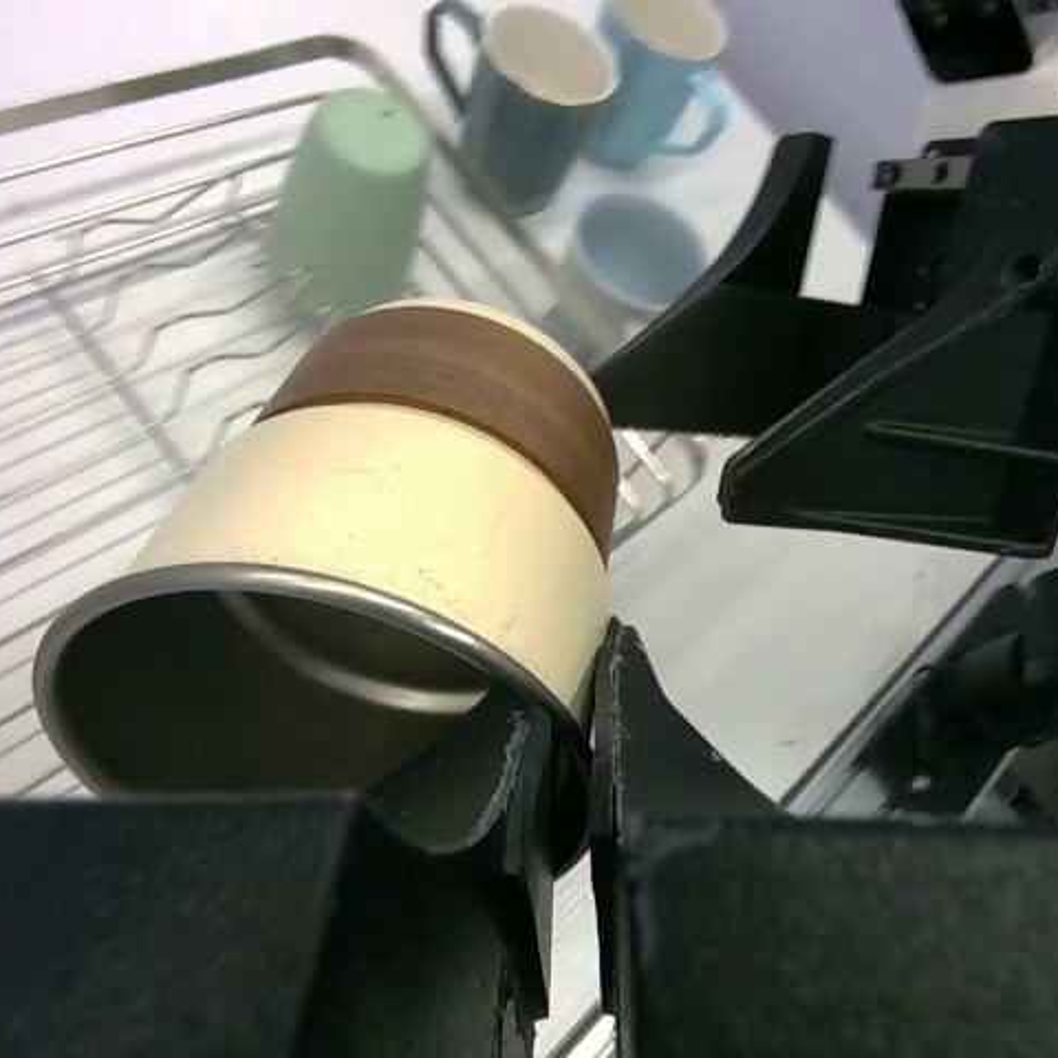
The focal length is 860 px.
(1) Using the mint green cup at x=344, y=225 as the anchor, which vertical direction in the image is the light blue cup at x=668, y=42? Answer up or down. Answer in JSON.
Solution: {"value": "up"}
(2) Can you tell me if the mint green cup at x=344, y=225 is too wide for a gripper that opens to 100 mm? Answer in JSON.
Solution: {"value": false}
(3) Tell me: right or left, which way does the mint green cup at x=344, y=225 have to move to be centred across the width of the photo? Answer in JSON.
Solution: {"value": "right"}
